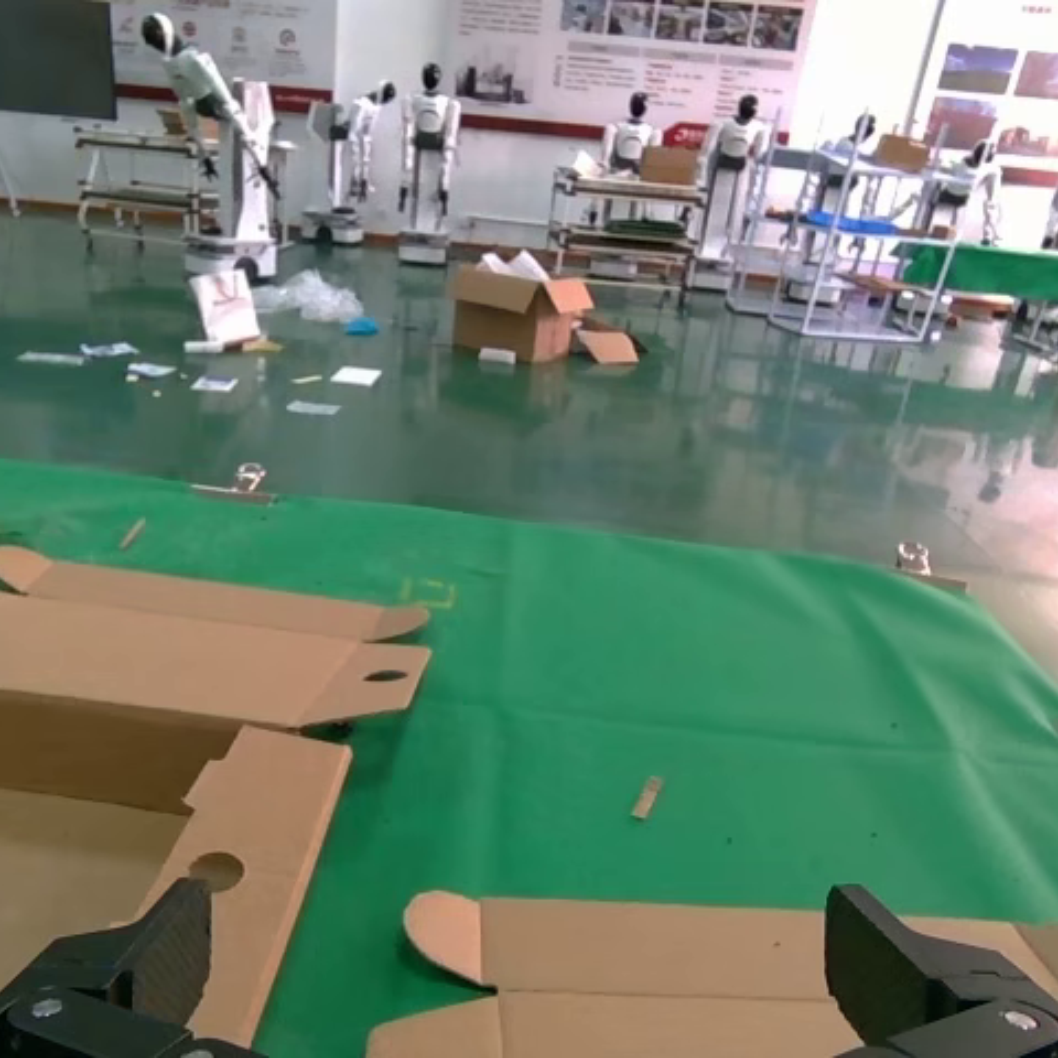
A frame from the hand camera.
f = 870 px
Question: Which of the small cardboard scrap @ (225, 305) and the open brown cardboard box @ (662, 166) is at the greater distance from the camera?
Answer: The open brown cardboard box.

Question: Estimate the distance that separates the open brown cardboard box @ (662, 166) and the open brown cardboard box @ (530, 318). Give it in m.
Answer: 2.099 m.

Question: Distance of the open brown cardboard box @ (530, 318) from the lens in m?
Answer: 4.061 m.

